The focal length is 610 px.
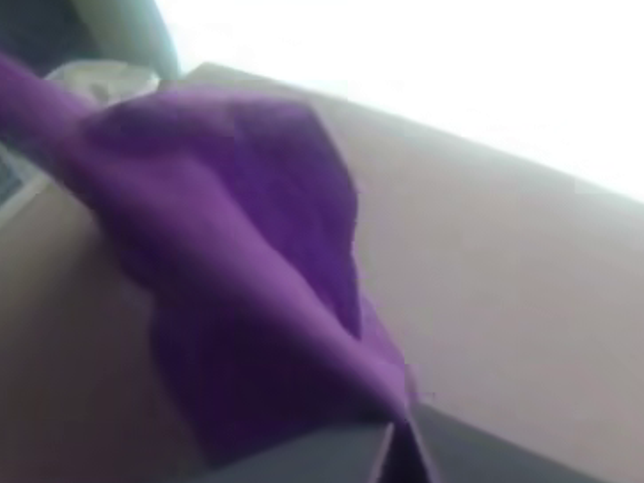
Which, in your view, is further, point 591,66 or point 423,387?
point 591,66

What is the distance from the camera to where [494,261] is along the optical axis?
1.660 ft

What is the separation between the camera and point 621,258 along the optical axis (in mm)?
470

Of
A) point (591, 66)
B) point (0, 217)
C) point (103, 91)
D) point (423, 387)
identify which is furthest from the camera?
point (103, 91)

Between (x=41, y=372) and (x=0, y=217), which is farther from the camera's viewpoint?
(x=0, y=217)

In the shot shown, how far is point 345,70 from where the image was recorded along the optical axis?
942mm

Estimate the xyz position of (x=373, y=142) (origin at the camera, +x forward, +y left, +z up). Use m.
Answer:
(0.655, -0.055, 0.107)

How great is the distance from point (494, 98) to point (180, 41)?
2.599ft

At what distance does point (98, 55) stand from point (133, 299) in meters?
1.364

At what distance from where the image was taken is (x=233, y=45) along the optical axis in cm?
113.1

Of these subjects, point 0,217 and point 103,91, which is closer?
point 0,217

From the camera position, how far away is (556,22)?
610 mm

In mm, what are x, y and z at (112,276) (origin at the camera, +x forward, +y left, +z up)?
(625, 225, -35)

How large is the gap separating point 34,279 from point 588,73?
0.680 meters

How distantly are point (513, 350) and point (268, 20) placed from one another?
2.484ft

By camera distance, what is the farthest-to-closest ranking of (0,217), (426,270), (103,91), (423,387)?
(103,91) > (0,217) > (426,270) > (423,387)

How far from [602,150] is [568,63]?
0.119m

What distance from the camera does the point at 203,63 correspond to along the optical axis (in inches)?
35.49

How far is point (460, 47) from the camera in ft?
2.429

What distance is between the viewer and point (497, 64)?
71.5 cm

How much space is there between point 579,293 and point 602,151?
0.301m

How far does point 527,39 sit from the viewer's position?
657 mm

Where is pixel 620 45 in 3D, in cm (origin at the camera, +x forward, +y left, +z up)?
(57.0, -31.1, 21.4)
